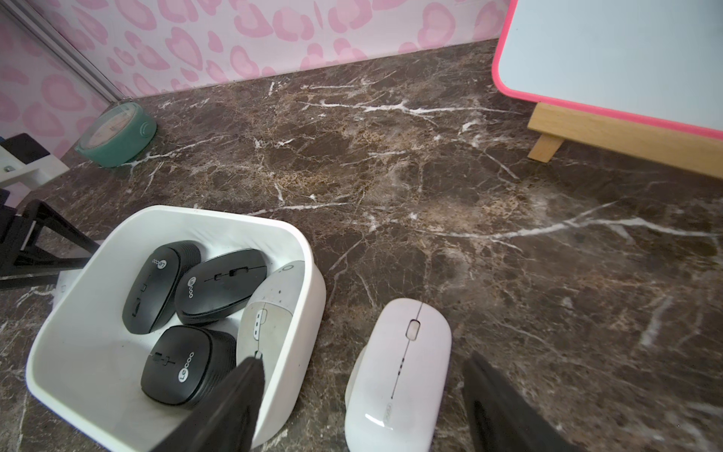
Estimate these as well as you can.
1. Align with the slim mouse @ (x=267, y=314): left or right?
Left
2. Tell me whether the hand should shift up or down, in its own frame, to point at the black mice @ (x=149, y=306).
Down
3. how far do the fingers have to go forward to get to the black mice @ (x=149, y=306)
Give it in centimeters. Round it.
13 cm
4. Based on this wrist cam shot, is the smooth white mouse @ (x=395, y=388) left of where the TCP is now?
No
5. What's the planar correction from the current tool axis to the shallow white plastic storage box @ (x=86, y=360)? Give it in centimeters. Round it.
24 cm to the left and 11 cm down
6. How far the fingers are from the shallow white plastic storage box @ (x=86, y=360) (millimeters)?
281 mm
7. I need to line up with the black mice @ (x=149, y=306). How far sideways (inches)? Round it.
8 in to the left
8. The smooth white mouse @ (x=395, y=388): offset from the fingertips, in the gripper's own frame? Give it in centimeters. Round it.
2 cm to the right, 8 cm down and 4 cm forward
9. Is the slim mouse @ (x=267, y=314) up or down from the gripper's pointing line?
Down
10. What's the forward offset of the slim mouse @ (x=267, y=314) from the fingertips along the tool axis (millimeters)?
89 mm
